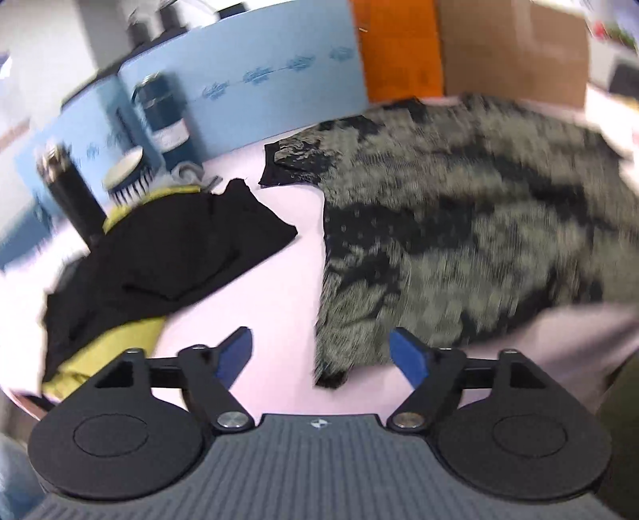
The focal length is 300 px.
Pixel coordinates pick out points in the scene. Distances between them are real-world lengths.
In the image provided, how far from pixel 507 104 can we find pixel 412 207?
1.548ft

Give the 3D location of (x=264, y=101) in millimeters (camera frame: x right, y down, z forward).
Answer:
(-110, -327, 527)

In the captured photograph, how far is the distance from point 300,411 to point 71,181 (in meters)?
0.512

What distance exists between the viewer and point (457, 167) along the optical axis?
37.1 cm

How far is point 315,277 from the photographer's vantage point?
294 mm

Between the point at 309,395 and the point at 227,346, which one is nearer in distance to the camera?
the point at 227,346

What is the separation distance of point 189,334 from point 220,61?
0.489m

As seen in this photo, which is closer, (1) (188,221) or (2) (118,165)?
(1) (188,221)

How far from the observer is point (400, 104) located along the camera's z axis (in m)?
0.553

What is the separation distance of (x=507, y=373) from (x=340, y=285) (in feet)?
0.655

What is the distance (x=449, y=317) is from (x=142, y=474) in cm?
23.2

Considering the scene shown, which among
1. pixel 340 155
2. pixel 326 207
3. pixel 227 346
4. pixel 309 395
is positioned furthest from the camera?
pixel 340 155

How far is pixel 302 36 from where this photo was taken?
445 mm

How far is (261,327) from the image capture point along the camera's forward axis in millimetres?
266

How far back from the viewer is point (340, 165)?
0.423 metres

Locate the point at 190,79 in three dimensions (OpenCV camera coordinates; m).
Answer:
(-0.248, -0.359, 0.455)

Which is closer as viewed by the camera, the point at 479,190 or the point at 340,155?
the point at 479,190

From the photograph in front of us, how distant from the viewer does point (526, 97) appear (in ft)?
1.667

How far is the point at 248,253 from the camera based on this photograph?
0.326 metres

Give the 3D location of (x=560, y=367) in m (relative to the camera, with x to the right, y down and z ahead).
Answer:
(0.190, 0.080, 0.169)

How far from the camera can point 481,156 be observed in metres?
0.380

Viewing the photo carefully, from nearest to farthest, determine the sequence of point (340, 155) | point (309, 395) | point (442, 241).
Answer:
1. point (309, 395)
2. point (442, 241)
3. point (340, 155)

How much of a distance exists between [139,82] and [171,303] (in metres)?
0.418
